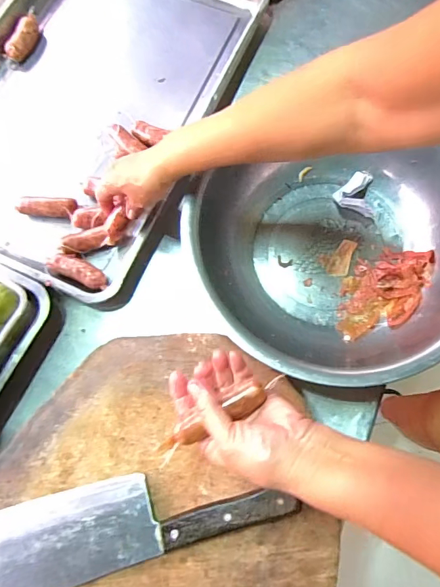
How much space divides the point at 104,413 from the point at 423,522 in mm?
337

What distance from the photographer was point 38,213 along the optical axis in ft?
2.108

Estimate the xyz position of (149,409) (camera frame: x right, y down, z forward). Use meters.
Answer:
(-0.074, 0.124, 0.505)

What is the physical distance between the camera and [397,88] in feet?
0.919

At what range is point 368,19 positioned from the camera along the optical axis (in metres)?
0.675

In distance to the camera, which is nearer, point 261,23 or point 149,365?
point 149,365

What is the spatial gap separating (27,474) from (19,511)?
0.112 feet

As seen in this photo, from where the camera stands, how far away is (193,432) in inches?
15.39

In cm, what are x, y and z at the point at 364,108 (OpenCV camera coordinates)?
(12.2, -15.6, 33.5)

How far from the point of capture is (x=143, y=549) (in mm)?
460

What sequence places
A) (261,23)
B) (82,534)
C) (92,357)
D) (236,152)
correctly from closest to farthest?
(236,152)
(82,534)
(92,357)
(261,23)

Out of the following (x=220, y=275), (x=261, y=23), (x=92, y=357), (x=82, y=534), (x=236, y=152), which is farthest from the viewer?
(x=261, y=23)

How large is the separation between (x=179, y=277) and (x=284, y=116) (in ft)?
0.942

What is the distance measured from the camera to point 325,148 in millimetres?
387

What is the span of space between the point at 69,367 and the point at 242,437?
339 mm

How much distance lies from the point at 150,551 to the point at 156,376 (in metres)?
0.167

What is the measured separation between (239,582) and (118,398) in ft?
0.722

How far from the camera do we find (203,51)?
0.697m

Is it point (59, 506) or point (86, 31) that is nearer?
point (59, 506)

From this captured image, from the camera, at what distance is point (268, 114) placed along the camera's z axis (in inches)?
15.15

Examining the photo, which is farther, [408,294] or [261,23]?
[261,23]

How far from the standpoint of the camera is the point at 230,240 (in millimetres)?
615

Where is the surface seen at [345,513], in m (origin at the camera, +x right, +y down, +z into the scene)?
(0.098, 0.164, 0.336)
